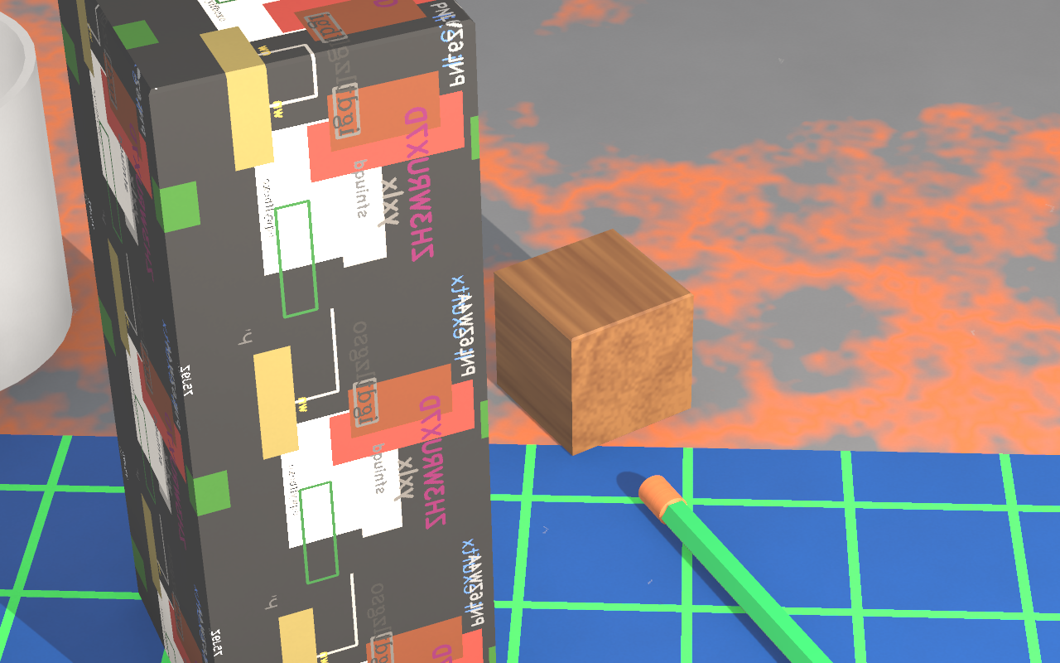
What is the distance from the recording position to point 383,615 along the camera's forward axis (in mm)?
611

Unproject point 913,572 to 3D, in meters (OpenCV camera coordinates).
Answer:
(0.100, 0.063, 0.682)

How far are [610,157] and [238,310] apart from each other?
32.2 cm

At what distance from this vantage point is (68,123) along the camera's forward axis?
2.876ft

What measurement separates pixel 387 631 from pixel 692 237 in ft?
0.781

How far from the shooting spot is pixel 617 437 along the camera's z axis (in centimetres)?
73.0

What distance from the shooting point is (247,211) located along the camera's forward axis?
0.536 m

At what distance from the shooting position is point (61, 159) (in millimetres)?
858

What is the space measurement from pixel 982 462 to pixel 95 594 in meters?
0.243

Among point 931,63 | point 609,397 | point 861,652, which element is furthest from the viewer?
point 931,63

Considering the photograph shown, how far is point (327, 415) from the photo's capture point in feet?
1.879

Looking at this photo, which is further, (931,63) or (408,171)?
(931,63)

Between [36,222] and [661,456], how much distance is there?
0.190 meters

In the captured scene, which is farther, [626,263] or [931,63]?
[931,63]

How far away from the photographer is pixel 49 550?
69.5 cm

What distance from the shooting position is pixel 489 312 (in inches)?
30.80

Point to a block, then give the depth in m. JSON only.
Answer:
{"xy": [594, 341], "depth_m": 0.706}

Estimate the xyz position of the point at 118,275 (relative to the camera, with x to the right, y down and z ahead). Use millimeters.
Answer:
(-93, -13, 592)
